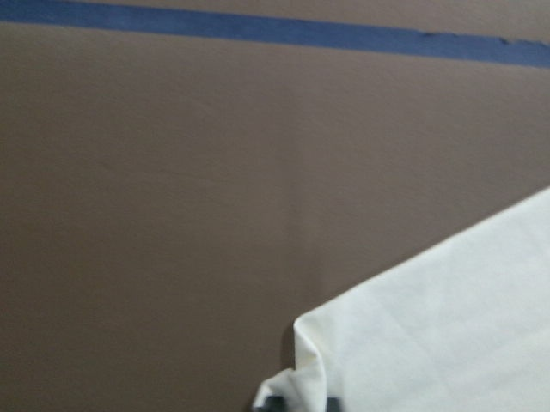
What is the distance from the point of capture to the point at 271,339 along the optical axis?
155 mm

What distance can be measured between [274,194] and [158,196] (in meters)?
0.045

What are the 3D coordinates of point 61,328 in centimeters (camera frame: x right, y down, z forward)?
(-8.4, 4.7, 15.6)

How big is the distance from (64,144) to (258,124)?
7.6cm

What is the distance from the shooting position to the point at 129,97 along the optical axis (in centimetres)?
15.5

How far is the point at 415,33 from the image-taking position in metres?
0.154

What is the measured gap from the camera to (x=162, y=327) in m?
0.156

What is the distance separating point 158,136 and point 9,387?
115 millimetres

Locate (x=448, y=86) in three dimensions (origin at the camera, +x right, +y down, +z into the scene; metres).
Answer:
(0.066, -0.047, 0.154)

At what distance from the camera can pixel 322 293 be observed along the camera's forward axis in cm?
15.5

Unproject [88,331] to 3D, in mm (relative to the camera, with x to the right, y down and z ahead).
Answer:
(-73, 48, 156)

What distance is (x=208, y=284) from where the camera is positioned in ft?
0.510

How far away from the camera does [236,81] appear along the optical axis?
154 mm

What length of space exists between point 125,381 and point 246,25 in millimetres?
146

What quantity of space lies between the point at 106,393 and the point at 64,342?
0.026 metres

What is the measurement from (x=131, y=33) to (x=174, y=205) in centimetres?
6.9

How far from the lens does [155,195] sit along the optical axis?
15.5 centimetres

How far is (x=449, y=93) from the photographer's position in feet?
0.504
